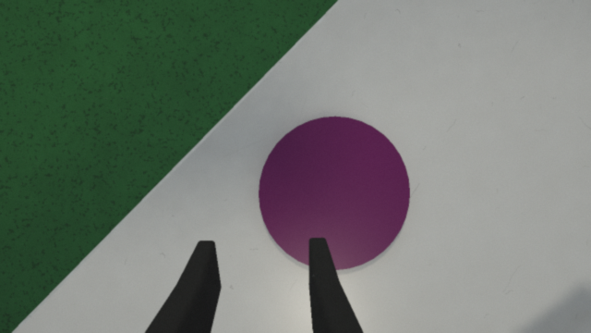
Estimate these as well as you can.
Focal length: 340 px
The z-distance from the camera to the coaster seen at <334, 191> is 21.0 cm.
The z-distance from the camera to the spot at pixel <376, 255> is 21.2 cm.
The z-distance from the camera to the spot at pixel <589, 223> is 22.9 cm.
The z-distance from the camera to the spot at pixel <125, 102> is 94.2 cm.
The z-distance from the camera to the spot at pixel <242, 18> is 96.9 cm.
The z-distance from the camera to the spot at pixel <221, 12> is 96.4 cm.
From the lens, the spot at pixel <90, 56> is about 93.4 cm away.
The spot at pixel <517, 259> sits 22.5 cm from the camera.
